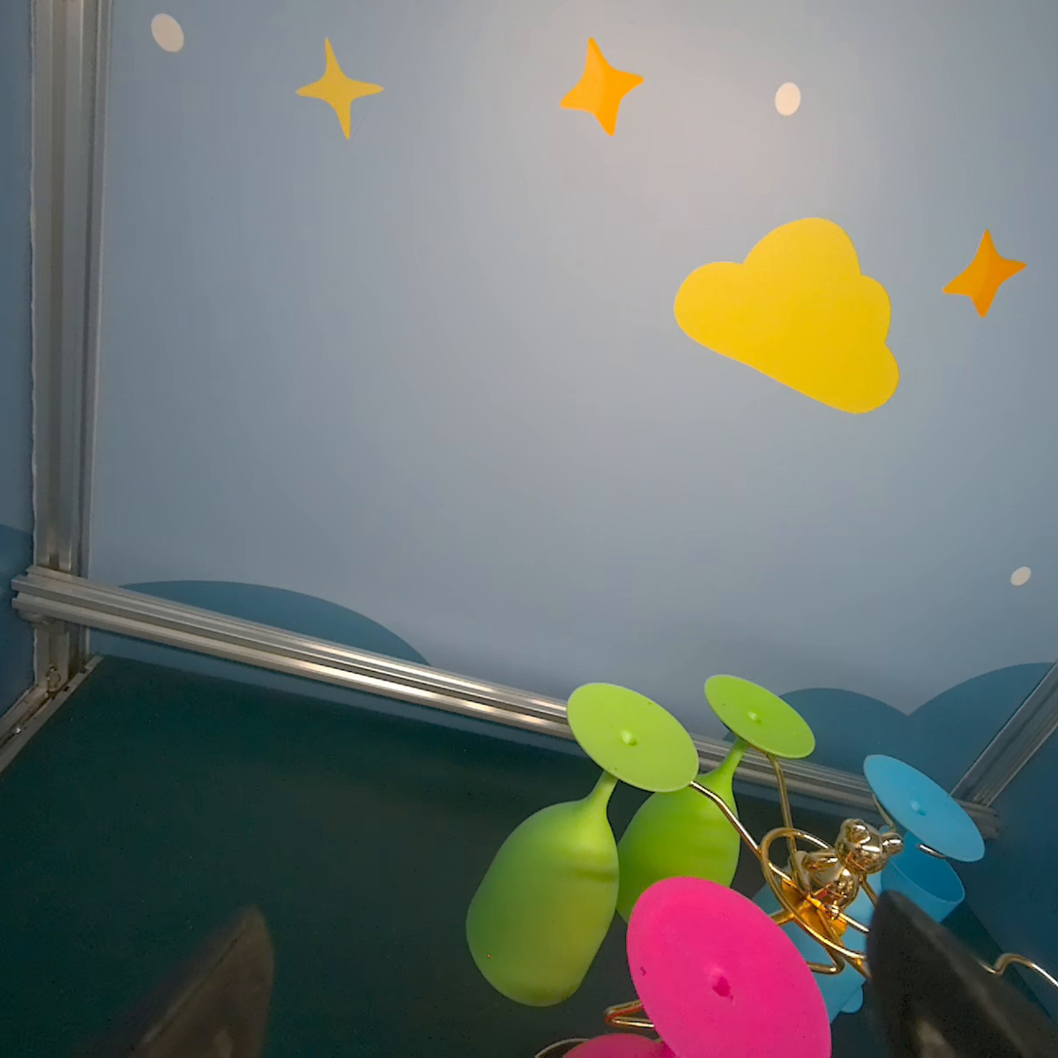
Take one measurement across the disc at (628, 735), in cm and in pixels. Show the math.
Actual size ≈ 7.4 cm
Opposite edges: (570, 698), (694, 777)
Apparent size = √((694 - 570)² + (777 - 698)²) = 147 px
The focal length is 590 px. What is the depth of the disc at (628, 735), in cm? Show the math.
Depth = focal length · actual size / apparent size = 590 · 7.4 / 147 = 29.7 cm
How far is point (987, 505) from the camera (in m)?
0.691
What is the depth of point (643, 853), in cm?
41.5
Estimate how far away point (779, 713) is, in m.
0.395
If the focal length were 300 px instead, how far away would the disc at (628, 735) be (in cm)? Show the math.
Depth = focal length · actual size / apparent size = 300 · 7.4 / 147 = 15.1 cm
